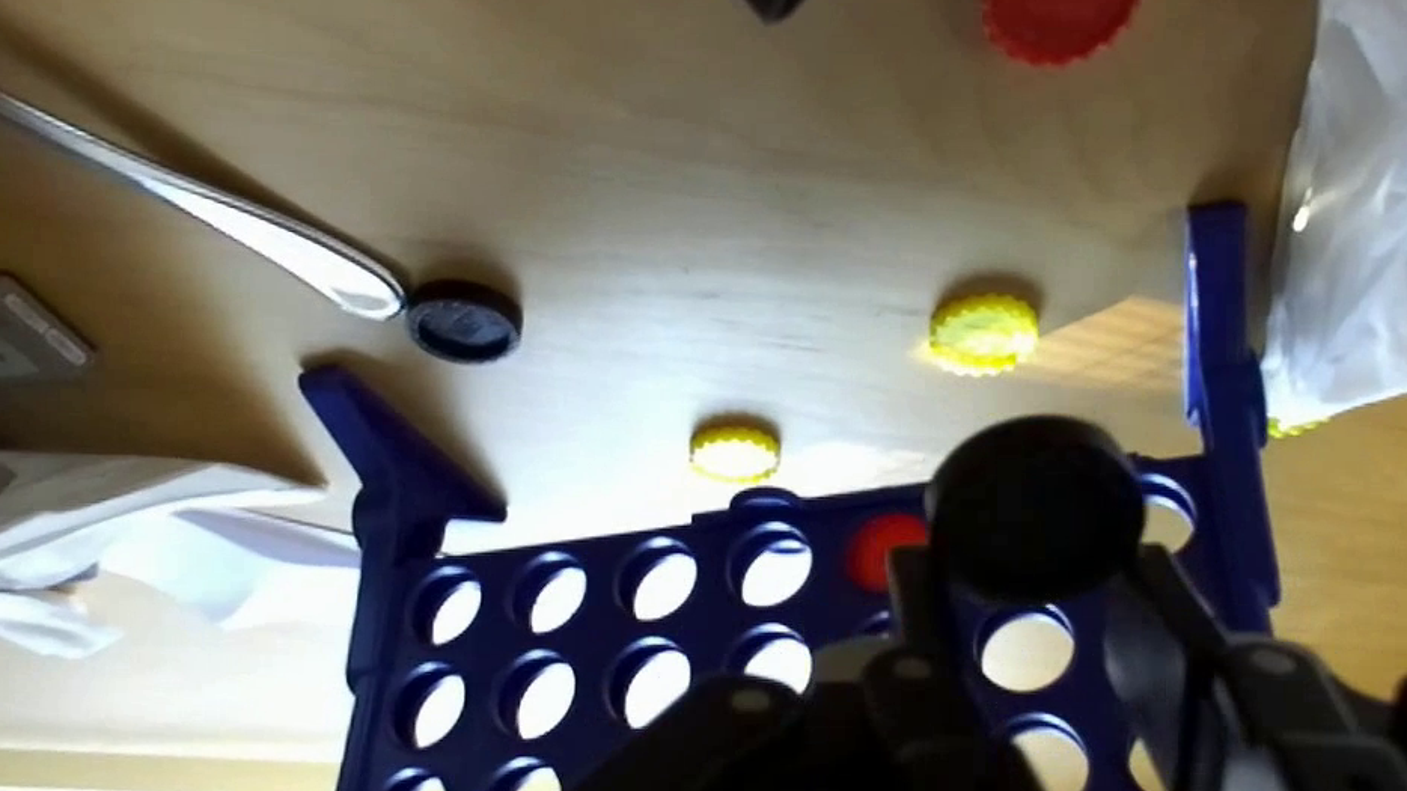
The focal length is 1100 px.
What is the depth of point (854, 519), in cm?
31.3
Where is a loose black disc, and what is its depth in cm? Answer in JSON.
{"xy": [466, 321], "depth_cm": 31.1}
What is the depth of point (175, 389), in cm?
35.1
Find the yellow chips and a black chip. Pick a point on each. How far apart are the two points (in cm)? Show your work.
Yellow chips: pixel (984, 333), depth ≈ 32.0 cm
Black chip: pixel (1034, 510), depth ≈ 17.0 cm
Gap in the image plane ≈ 4.9 cm
Depth gap = 32.0 - 17.0 = 15.0 cm
Total distance = sqrt(gap in the image plane^2 + depth gap^2) = sqrt(4.9^2 + 15.0^2) = 15.8 cm
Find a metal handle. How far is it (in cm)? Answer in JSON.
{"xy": [264, 237], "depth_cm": 28.2}
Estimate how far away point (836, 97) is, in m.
0.250
